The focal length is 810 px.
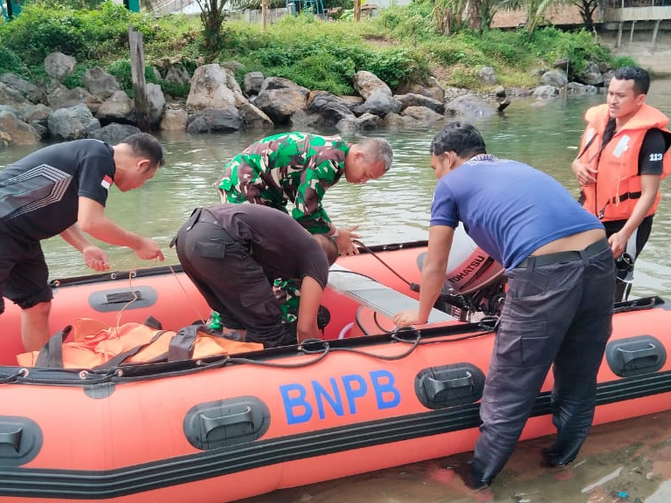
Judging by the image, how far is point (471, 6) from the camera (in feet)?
93.2

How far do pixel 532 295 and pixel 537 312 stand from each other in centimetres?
6

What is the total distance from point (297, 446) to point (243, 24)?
850 inches

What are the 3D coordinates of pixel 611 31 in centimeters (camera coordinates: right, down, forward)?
(1113, -890, 3365)

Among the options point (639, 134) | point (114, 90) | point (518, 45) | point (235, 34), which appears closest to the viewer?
point (639, 134)

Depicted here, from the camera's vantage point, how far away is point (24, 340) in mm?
3836

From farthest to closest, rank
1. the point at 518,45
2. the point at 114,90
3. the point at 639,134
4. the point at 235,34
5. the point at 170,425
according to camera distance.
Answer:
1. the point at 518,45
2. the point at 235,34
3. the point at 114,90
4. the point at 639,134
5. the point at 170,425

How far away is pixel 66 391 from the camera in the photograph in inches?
116

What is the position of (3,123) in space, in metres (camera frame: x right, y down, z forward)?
(-5.76, -2.22, 13.85)

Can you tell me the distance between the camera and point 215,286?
139 inches

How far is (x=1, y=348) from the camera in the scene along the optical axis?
3979mm

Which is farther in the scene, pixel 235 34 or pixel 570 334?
pixel 235 34

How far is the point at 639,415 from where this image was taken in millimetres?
3831

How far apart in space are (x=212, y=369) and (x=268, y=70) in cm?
1680

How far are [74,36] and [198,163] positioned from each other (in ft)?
27.9

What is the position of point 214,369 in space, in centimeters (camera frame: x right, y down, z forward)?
(-47, 46, 317)

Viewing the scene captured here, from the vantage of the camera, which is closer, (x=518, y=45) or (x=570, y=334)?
(x=570, y=334)

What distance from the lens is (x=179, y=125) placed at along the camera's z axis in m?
16.3

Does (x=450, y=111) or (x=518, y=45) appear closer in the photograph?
(x=450, y=111)

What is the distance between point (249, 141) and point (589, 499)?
39.8 ft

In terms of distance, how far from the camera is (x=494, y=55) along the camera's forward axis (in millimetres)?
26959

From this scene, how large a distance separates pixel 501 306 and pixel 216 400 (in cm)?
184

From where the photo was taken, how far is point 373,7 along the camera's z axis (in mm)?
30941
